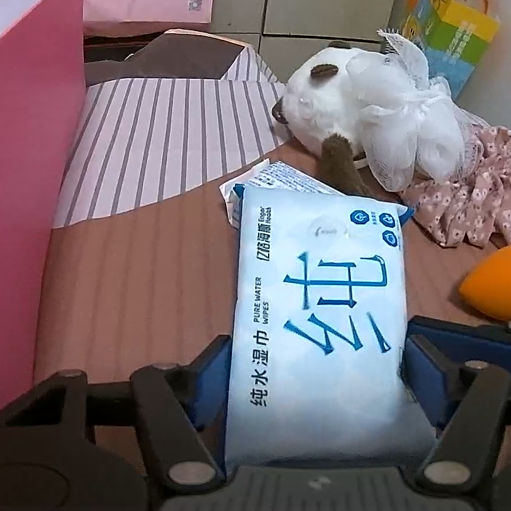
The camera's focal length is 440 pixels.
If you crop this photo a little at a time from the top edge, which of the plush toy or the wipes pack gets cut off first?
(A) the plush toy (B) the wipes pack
(A)
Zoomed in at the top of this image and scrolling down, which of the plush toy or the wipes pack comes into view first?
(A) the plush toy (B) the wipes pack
(A)
